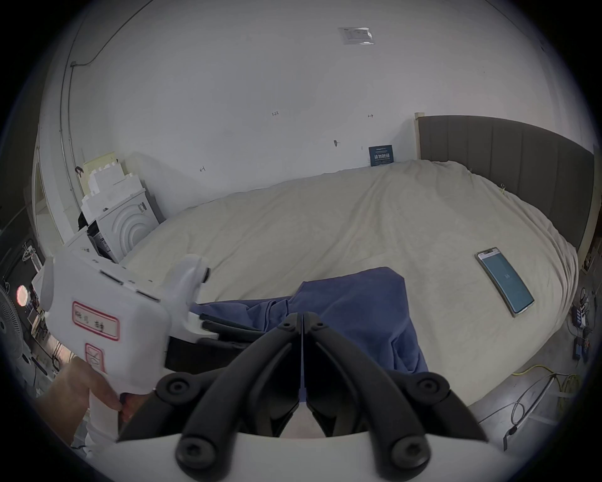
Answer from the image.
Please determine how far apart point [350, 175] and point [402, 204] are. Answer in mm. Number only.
461

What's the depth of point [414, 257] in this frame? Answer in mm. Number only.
305

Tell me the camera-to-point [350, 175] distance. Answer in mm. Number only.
872

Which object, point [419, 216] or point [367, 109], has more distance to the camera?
point [367, 109]

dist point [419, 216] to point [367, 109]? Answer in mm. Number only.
948

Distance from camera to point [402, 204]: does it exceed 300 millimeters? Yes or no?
yes

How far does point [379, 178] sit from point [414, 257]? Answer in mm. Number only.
513

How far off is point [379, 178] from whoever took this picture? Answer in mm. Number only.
700

